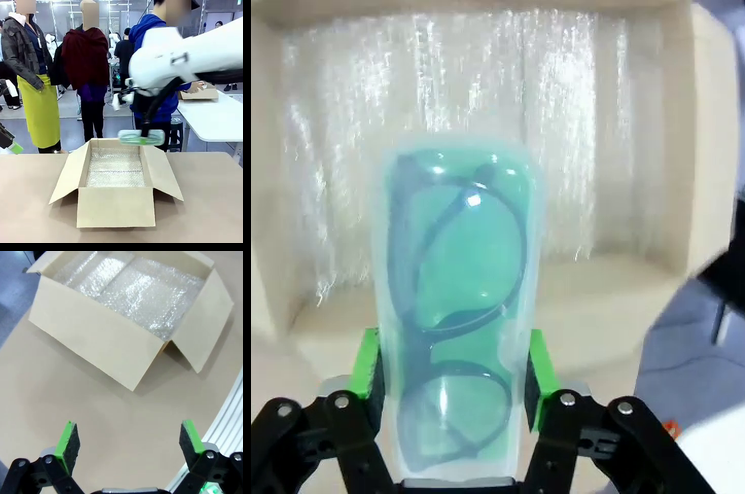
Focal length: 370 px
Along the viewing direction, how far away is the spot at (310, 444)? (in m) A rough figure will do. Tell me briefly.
The camera depth at the spot at (310, 444) is 0.09 metres.
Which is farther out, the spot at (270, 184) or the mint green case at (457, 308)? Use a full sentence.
Measured from the camera, the farther of the spot at (270, 184) and the mint green case at (457, 308) is the spot at (270, 184).
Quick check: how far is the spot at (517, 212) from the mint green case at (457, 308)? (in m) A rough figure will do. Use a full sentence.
The distance separating the spot at (517, 212) and the mint green case at (457, 308) is roughly 0.04 metres.
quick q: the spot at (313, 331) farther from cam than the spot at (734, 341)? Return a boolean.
False
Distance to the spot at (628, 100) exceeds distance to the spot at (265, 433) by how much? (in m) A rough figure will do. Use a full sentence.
The depth of the spot at (628, 100) exceeds that of the spot at (265, 433) by 0.26 metres.
